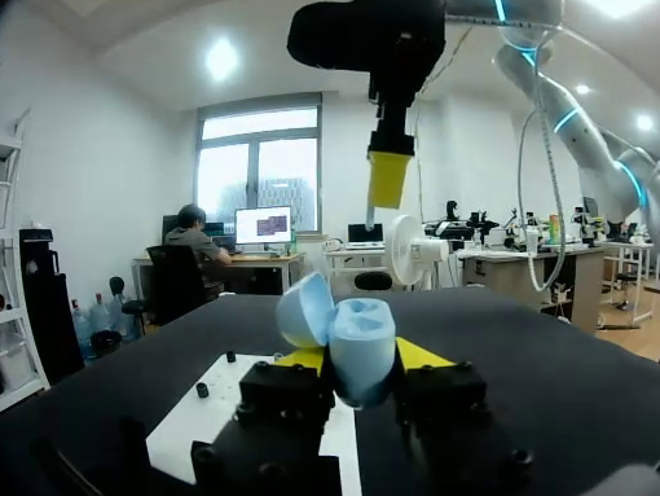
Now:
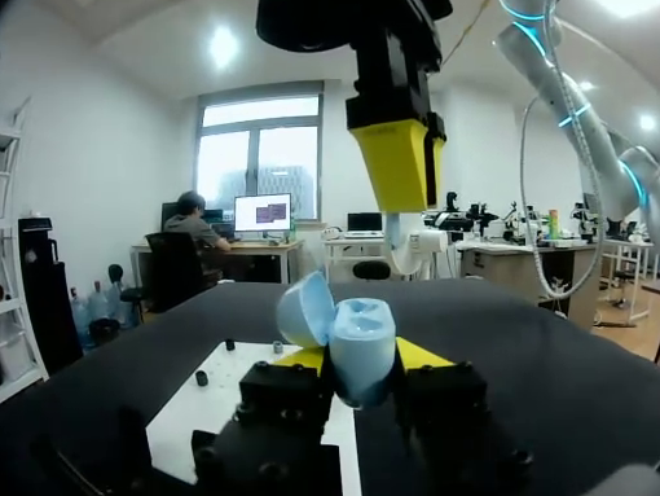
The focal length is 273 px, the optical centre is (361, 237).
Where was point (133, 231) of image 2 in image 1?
[134, 243]
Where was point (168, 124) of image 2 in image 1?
[168, 137]
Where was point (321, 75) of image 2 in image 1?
[319, 87]
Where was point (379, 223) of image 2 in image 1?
[380, 234]
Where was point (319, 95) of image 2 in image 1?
[317, 106]
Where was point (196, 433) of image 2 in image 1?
[195, 443]
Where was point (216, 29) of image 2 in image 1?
[215, 40]
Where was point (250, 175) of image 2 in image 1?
[250, 187]
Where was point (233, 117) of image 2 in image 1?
[233, 129]
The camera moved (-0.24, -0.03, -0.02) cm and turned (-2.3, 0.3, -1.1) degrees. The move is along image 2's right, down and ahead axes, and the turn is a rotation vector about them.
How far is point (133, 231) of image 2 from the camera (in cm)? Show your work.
In image 1: (134, 243)
Lens distortion: too large to triangulate
Depth: about 192.8 cm
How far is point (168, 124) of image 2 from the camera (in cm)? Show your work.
In image 1: (168, 137)
Lens distortion: too large to triangulate
Depth: about 232.8 cm
